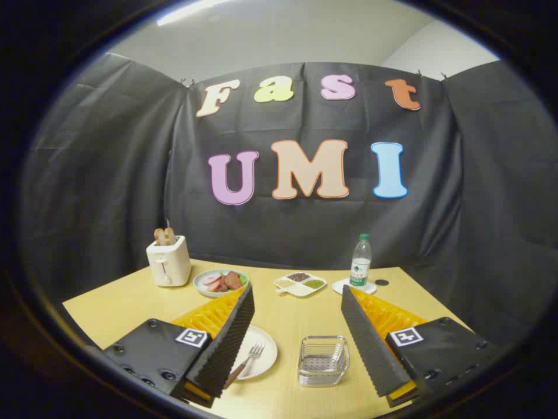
[request] Does the spot at pixel (267,301) fall at a range of less than 1000 mm from the camera?
[reply] yes
[request] In this picture, how far from the camera is the spot at pixel (293,163), in mm?
[reply] 917 mm
[request] What's the spatial distance between the spot at pixel (267,181) and the spot at pixel (191,178), in mm?
[reply] 498 mm
